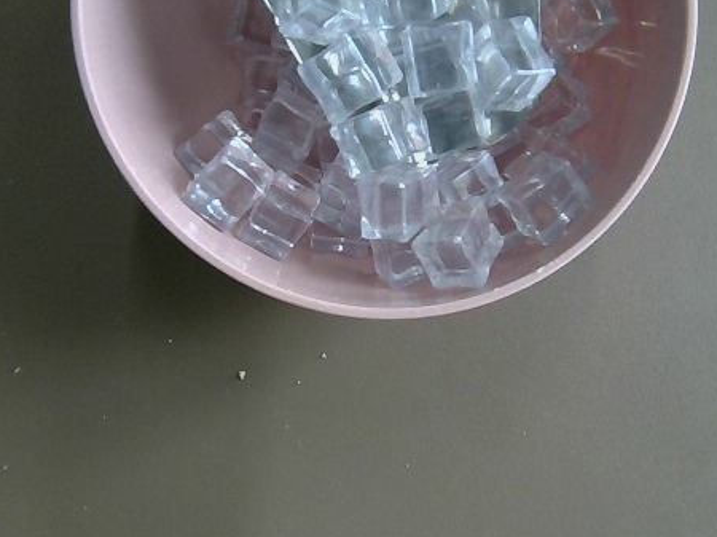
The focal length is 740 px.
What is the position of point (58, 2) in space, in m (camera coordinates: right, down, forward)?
(-0.133, -0.118, 0.335)

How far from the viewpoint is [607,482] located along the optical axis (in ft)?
1.066

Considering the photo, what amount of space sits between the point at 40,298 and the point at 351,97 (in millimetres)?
176

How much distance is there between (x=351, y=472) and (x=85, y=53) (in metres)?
0.200

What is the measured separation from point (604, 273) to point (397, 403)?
110 millimetres

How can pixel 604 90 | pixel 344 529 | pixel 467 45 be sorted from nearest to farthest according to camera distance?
pixel 467 45
pixel 604 90
pixel 344 529

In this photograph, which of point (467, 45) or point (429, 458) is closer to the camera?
point (467, 45)

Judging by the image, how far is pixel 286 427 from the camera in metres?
0.327

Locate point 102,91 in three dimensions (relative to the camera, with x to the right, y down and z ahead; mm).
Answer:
(-81, -56, 240)

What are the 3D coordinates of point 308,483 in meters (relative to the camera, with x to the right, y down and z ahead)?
(-0.022, 0.096, 0.326)

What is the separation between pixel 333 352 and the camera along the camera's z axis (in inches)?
12.91

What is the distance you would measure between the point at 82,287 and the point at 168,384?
5.7 centimetres

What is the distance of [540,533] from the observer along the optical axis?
1.063ft

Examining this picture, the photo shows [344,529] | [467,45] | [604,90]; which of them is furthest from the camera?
[344,529]

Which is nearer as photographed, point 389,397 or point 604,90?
point 604,90

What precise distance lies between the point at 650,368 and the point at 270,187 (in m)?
0.189

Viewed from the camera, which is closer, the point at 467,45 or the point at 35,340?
the point at 467,45

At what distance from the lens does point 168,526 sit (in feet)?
1.066

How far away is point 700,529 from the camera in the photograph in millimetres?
324

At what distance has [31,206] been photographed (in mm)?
331

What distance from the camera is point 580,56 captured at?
0.951 ft

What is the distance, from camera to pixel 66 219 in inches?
13.02

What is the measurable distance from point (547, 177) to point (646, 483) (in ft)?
0.529
